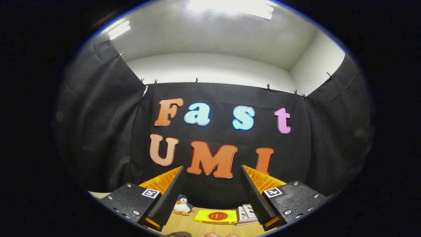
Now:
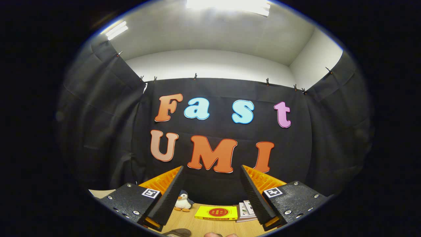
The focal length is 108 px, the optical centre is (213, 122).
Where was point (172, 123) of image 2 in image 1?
[172, 128]
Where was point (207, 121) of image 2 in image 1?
[207, 127]
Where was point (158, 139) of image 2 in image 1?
[158, 143]
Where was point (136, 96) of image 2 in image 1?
[135, 99]
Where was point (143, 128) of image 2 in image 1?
[142, 132]
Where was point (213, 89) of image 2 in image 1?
[214, 94]
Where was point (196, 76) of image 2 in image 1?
[197, 80]
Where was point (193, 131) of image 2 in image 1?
[193, 136]
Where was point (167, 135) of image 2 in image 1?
[167, 139]
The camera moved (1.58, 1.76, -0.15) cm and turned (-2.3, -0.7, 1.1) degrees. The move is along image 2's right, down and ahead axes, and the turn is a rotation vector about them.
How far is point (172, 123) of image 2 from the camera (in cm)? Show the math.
In image 1: (172, 128)
Lens distortion: small
With the camera's turn undone = (172, 128) rotated by (2.3, 0.7, -1.1) degrees = (174, 124)
Disparity in x = 174 - 172 = 2 px, too small to triangulate
Estimated depth ≈ 96.0 cm
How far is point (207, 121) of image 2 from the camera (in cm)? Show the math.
In image 1: (207, 127)
Lens distortion: small
With the camera's turn undone = (207, 127) rotated by (2.3, 0.7, -1.1) degrees = (208, 123)
Disparity in y = 123 - 121 = 2 px, too small to triangulate
Estimated depth ≈ 91.2 cm
